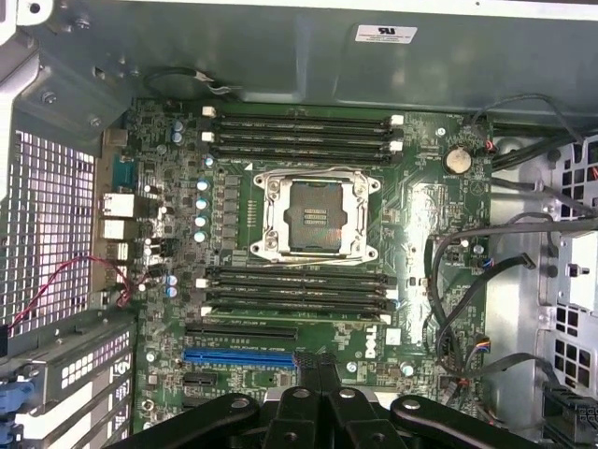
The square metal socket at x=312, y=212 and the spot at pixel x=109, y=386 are 203 mm apart.
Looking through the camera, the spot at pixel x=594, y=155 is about 285 mm away.
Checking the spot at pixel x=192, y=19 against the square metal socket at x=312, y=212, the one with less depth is the spot at pixel x=192, y=19.
